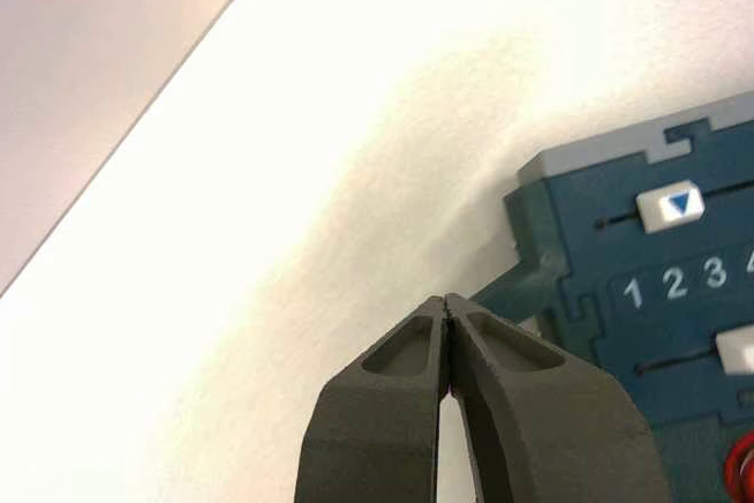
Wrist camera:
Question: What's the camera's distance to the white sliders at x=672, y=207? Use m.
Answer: ~0.189 m

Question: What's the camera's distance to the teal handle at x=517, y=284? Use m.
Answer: ~0.201 m

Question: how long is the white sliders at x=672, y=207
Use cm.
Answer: ~2.4 cm

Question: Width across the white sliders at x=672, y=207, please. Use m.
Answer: ~0.015 m

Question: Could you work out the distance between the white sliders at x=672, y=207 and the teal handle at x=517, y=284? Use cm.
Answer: ~6.6 cm

